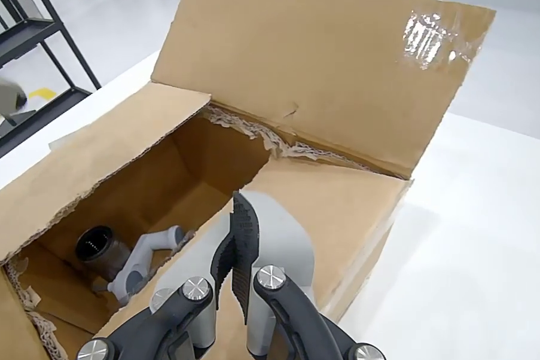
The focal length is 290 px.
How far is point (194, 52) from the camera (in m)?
0.300
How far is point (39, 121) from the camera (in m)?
1.362
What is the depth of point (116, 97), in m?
0.679
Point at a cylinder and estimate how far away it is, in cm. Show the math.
Pixel: (103, 253)
Edge pixels: (82, 234), (122, 267)
Size in pixels = sqrt((122 - 82)^2 + (267 - 234)^2) = 52 px
Actual size: about 5.9 cm
Depth = focal length * actual size / size in pixels = 290 * 5.9 / 52 = 32.9 cm
